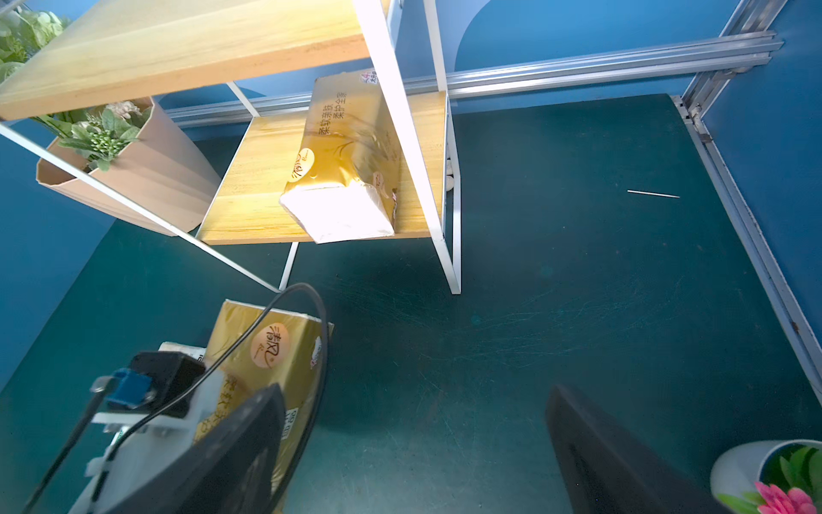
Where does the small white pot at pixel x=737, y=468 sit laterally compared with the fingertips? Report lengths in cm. Around 27 cm to the right.
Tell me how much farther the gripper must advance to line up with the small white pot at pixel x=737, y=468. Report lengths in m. I'd say 0.08 m.
